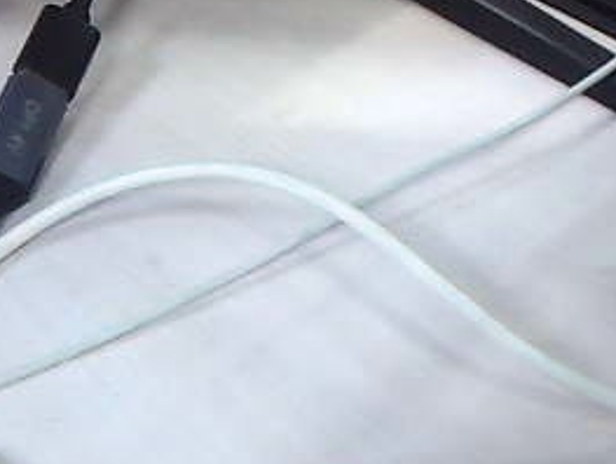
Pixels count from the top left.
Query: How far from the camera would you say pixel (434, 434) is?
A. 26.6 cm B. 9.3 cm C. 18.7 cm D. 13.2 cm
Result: A
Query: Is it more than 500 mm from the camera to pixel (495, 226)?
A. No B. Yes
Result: A
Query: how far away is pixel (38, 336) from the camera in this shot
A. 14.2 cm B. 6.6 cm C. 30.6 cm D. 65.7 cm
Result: C
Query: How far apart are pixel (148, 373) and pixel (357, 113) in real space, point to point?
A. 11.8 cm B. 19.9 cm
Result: A
